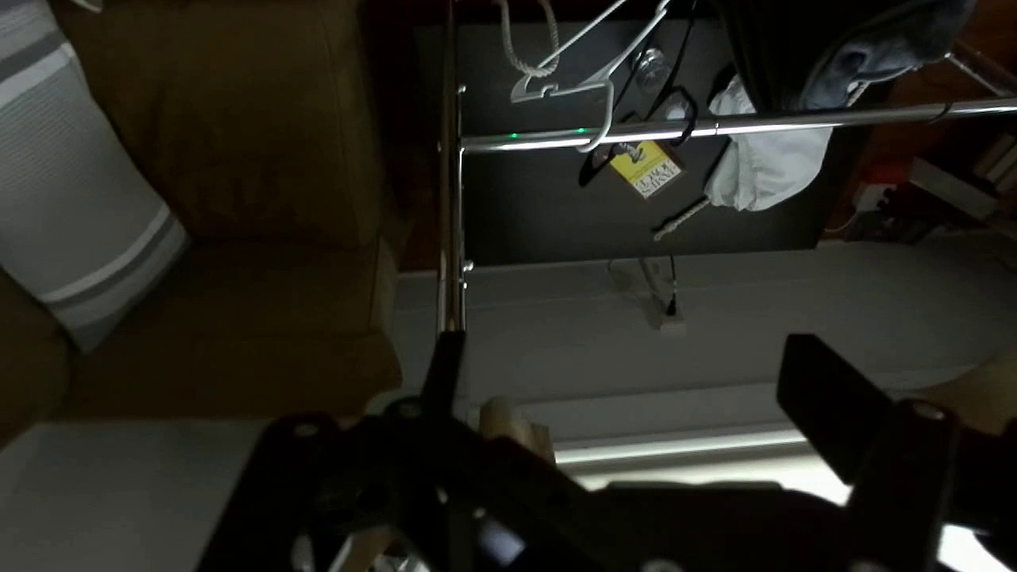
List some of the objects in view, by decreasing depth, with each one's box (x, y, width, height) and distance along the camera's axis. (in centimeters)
1. yellow card: [610, 141, 73, 58]; 120.0 cm
2. brown sofa: [0, 0, 405, 446]; 107.0 cm
3. white plastic hanger: [510, 0, 161, 153]; 106.6 cm
4. gray striped pillow: [0, 0, 188, 352]; 104.5 cm
5. dark clothing: [713, 0, 262, 112]; 86.9 cm
6. metal clothes rack: [437, 0, 580, 333]; 52.4 cm

